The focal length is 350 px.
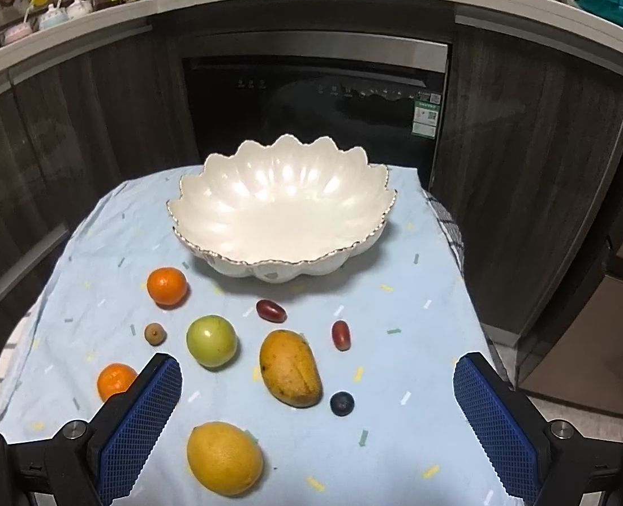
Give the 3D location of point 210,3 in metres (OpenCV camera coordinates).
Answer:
(-0.209, -0.514, 0.564)

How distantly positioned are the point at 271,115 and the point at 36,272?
0.60 m

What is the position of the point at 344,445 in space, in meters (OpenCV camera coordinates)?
(0.027, 0.159, 0.257)

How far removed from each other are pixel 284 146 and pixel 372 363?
1.173ft

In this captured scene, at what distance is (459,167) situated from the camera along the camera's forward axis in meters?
0.58

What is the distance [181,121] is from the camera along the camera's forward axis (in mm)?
802

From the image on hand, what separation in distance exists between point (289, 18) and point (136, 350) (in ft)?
1.93

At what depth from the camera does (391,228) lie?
0.45m

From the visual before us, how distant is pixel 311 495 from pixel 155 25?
0.89m

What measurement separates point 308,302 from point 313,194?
195mm

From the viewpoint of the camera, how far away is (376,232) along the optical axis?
357mm

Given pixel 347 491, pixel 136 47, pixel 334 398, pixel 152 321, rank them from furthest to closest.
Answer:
pixel 136 47 → pixel 152 321 → pixel 334 398 → pixel 347 491

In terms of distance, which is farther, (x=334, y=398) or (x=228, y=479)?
(x=334, y=398)

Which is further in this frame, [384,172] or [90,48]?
[90,48]

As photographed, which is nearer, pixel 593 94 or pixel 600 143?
pixel 593 94

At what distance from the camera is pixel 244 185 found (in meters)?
0.51

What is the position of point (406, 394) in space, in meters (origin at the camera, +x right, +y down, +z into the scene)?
(0.085, 0.127, 0.287)

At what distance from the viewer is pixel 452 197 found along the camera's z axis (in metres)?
0.63

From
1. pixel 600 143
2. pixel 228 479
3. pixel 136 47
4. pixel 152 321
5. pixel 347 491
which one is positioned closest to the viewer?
pixel 228 479

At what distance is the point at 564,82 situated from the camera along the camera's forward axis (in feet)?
1.28

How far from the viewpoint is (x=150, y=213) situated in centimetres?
50.7

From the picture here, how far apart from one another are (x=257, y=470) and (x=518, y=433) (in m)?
0.21

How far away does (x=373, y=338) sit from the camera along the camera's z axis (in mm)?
335
